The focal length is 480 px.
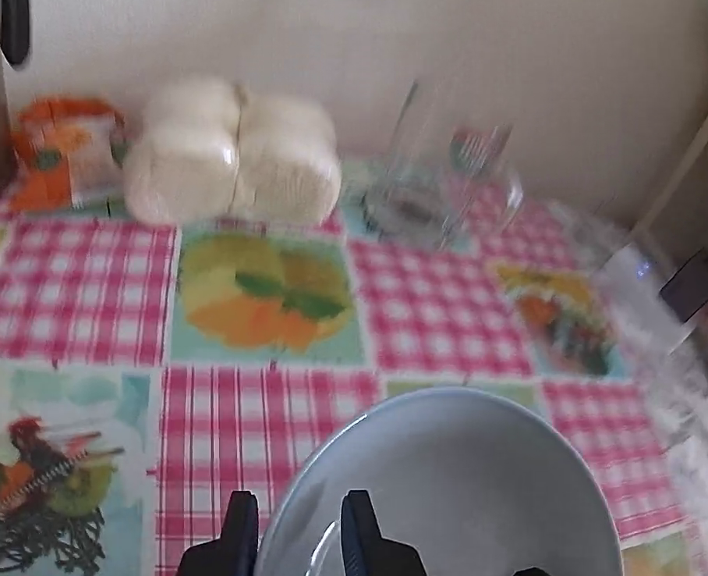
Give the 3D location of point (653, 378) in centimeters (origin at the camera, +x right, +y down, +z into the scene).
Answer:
(27.7, 6.7, 37.3)

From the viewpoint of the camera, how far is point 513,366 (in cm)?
31.8

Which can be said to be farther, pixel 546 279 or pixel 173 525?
pixel 546 279

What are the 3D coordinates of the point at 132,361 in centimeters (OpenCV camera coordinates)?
(-12.0, 3.7, 23.8)

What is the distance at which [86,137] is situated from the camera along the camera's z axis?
30.6 cm

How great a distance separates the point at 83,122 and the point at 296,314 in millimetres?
234

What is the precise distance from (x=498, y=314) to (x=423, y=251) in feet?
0.253

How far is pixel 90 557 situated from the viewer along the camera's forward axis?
0.162 m

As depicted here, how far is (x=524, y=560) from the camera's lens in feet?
0.434

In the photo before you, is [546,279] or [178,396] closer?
[178,396]

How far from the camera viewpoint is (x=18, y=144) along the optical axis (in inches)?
11.81

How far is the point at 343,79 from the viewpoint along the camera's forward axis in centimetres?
44.6

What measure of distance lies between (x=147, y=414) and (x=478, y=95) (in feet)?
1.459

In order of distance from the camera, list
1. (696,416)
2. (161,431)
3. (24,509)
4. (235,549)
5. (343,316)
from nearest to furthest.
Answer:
(235,549), (24,509), (161,431), (343,316), (696,416)

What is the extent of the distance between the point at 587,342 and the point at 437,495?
28.8cm

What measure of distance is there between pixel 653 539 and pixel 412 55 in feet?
1.512

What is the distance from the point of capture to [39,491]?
0.173 m

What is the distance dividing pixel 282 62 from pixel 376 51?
3.53 inches

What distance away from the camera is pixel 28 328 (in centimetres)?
23.0

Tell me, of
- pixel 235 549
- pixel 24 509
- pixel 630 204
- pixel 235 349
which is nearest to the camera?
pixel 235 549

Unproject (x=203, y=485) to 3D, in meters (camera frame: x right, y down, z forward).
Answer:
(-0.071, 0.092, 0.203)

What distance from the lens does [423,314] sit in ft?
1.068

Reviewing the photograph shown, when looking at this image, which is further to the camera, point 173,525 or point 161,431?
point 161,431
